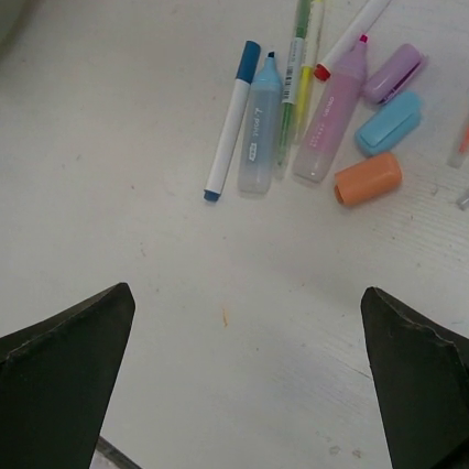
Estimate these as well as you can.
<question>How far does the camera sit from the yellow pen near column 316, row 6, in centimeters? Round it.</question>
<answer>Somewhere near 31 centimeters.</answer>
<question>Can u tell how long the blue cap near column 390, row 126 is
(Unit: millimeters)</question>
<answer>I'd guess 47 millimeters.</answer>
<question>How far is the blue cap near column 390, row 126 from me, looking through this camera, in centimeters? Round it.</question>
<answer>I'd say 27 centimeters.</answer>
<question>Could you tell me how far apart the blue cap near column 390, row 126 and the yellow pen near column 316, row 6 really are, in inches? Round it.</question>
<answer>~4 inches</answer>
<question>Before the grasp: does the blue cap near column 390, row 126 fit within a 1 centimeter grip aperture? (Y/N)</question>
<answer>N.</answer>
